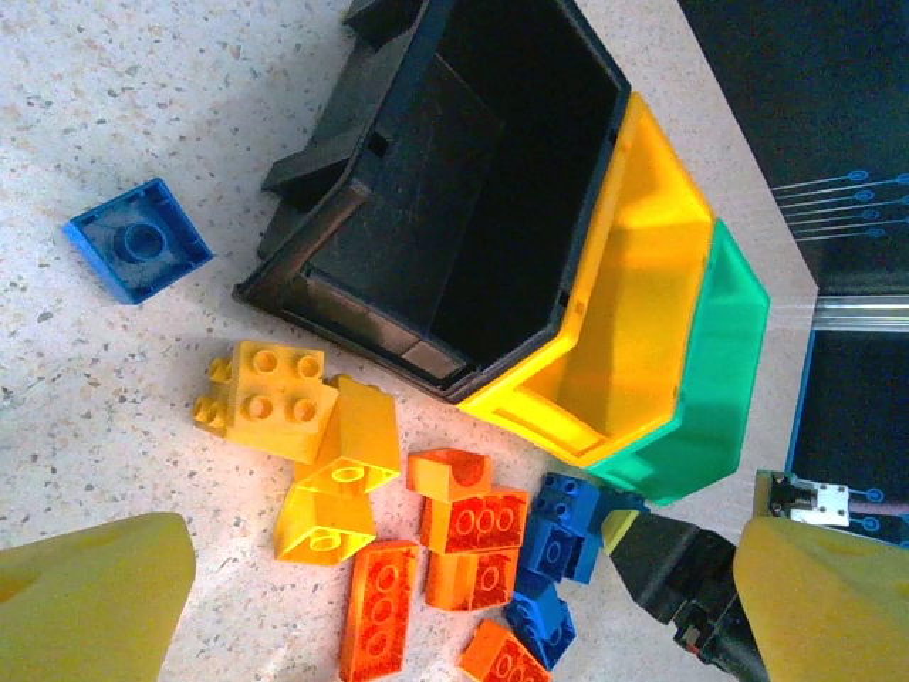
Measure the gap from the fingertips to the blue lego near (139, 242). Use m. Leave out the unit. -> 0.158
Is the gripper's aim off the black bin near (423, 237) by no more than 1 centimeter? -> nope
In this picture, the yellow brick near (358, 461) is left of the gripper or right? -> left
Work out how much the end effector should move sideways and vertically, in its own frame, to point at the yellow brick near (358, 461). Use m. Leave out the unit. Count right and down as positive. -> [-0.041, 0.067]
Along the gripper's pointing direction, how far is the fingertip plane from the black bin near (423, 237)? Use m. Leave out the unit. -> 0.214
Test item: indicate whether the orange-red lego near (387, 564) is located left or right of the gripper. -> left
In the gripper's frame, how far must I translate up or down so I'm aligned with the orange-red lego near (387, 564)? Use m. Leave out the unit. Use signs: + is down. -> 0.147
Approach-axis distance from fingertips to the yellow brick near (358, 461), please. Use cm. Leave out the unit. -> 10.3
